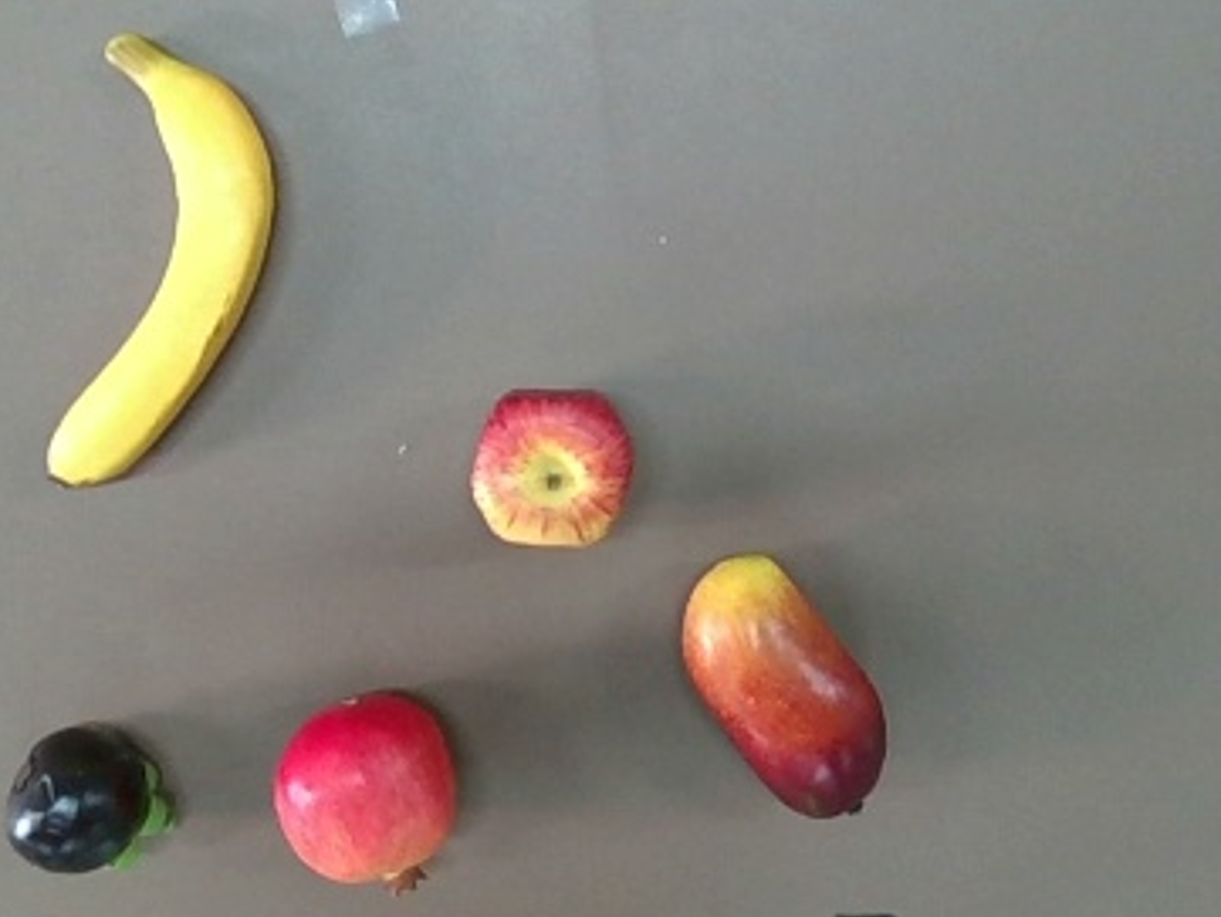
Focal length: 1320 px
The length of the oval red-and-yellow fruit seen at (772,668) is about 11.5 centimeters.
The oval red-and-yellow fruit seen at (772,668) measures 6.1 centimeters across.
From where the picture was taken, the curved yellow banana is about 53.9 centimeters away.
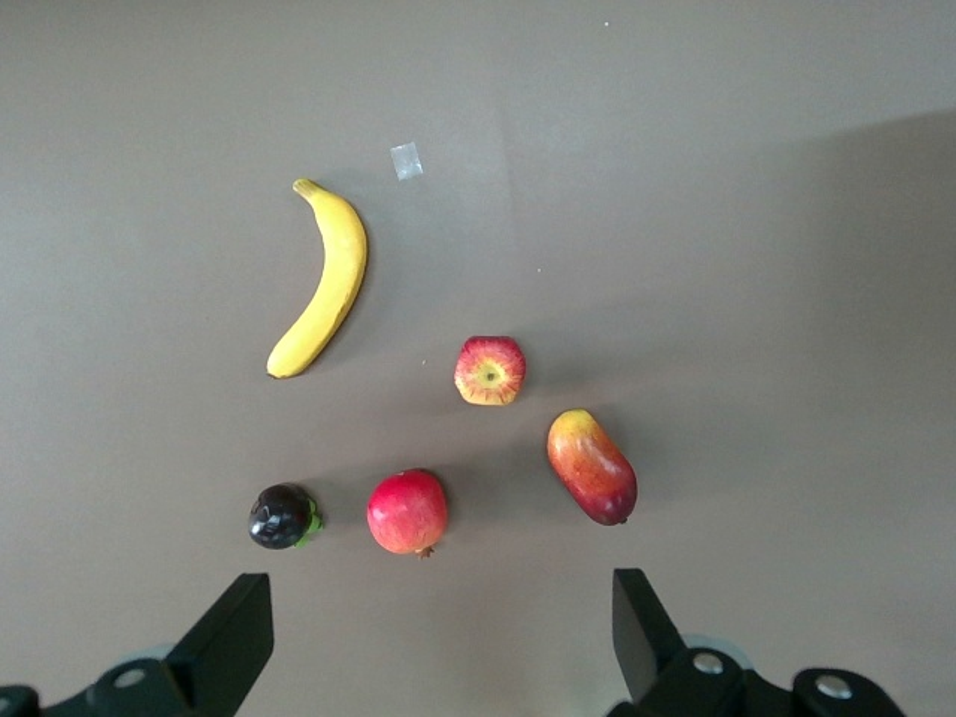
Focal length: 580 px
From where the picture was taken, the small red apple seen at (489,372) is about 51.6 centimeters away.
